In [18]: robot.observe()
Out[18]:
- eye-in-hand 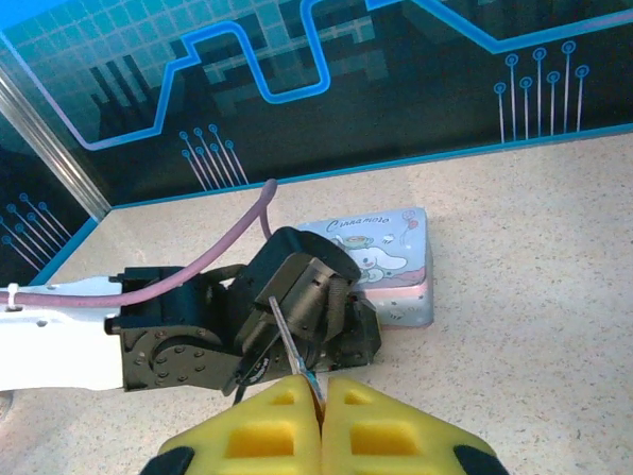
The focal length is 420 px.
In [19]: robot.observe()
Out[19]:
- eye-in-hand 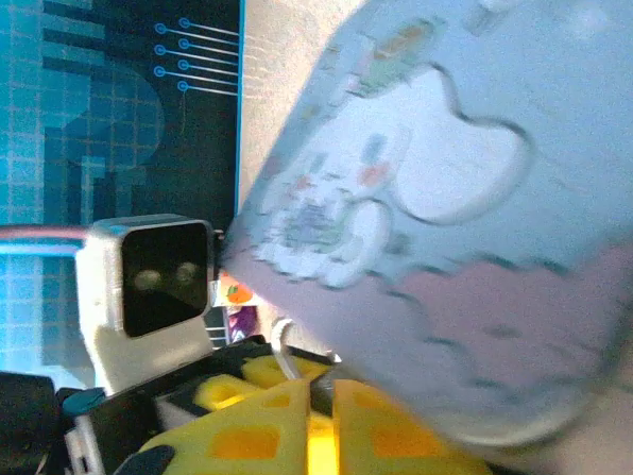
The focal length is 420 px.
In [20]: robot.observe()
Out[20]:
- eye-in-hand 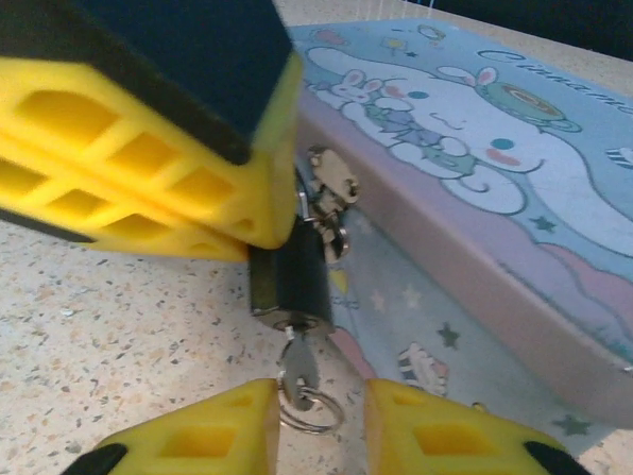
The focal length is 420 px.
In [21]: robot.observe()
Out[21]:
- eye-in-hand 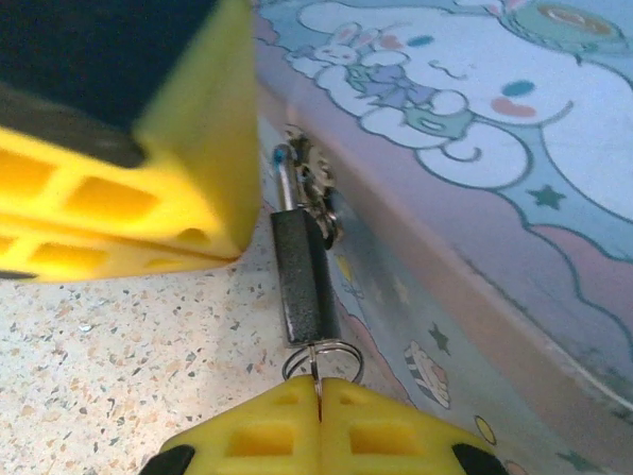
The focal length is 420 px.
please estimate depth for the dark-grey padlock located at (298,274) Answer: 94 mm.
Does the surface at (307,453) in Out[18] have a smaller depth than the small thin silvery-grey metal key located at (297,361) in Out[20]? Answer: Yes.
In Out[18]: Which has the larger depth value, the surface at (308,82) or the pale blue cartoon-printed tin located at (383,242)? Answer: The surface at (308,82).
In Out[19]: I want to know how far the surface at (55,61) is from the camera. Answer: 654 mm.
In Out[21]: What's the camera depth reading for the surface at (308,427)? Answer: 69 mm.
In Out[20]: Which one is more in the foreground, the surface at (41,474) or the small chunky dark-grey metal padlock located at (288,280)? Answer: The small chunky dark-grey metal padlock located at (288,280).
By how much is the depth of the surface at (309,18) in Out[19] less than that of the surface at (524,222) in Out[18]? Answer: 118 mm.
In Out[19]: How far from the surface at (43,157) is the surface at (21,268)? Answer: 176 mm.
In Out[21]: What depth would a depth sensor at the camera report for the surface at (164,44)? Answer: 46 mm.
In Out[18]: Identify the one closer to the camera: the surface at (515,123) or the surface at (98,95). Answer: The surface at (515,123).
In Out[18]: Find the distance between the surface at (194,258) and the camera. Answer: 729 mm.
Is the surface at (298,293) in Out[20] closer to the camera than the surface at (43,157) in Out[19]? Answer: Yes.
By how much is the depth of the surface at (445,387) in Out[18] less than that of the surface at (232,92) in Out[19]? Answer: 357 mm.
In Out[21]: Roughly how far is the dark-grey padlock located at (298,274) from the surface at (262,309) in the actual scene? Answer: 59 mm.
